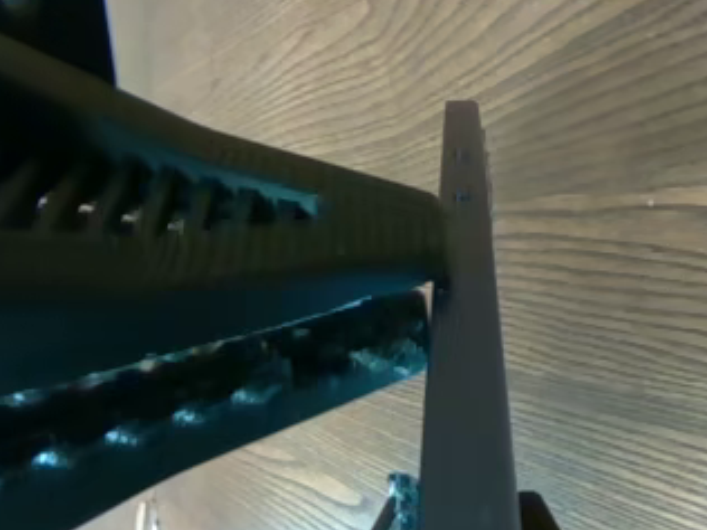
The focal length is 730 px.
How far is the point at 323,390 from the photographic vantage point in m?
0.092

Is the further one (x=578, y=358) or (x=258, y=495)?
(x=258, y=495)

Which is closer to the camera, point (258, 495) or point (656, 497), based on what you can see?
point (656, 497)

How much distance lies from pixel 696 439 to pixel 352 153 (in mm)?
260

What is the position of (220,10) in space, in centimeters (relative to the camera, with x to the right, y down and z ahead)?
(-10.4, -20.7, 61.7)

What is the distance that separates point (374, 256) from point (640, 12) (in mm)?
202

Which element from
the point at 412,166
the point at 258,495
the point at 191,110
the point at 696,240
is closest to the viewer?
the point at 696,240

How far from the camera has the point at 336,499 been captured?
44.9 centimetres

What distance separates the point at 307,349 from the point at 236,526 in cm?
55.1

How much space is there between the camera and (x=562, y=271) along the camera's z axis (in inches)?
10.90

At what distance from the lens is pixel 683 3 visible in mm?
224

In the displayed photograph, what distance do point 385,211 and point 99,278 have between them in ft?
0.112

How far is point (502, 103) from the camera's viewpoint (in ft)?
1.006

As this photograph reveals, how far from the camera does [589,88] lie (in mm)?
261

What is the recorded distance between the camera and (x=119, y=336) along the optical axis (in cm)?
7.5

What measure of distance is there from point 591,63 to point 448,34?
0.318ft

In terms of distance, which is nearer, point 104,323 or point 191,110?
point 104,323

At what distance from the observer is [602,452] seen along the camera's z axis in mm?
259

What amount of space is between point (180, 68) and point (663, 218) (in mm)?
572

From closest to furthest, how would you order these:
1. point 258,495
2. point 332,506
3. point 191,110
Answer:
point 332,506 < point 258,495 < point 191,110

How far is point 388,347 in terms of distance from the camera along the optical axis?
95 mm

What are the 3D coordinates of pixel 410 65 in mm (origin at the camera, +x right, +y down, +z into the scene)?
(30, -101, 369)

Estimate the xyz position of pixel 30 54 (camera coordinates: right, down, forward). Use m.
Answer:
(-0.039, -0.026, 0.097)
